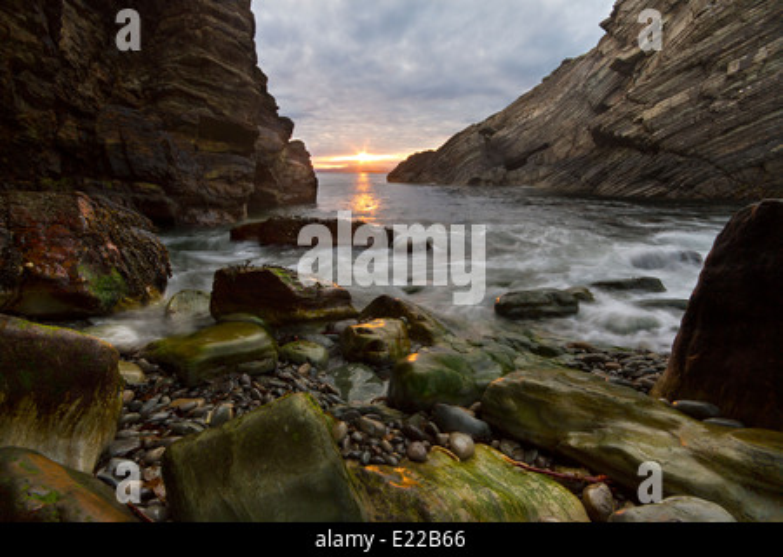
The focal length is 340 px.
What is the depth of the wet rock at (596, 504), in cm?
230.7
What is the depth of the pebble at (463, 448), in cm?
275.4
